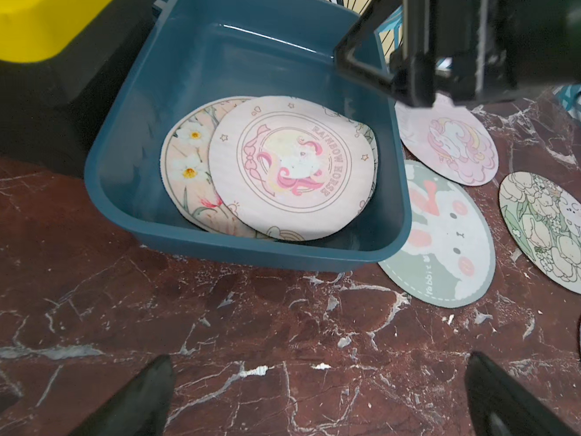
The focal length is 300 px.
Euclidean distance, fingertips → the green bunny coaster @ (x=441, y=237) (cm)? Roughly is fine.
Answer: 29 cm
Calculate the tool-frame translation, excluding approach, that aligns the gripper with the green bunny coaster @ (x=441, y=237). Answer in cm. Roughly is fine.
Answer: right 14 cm and down 11 cm
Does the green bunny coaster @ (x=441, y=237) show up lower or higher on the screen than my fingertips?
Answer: higher
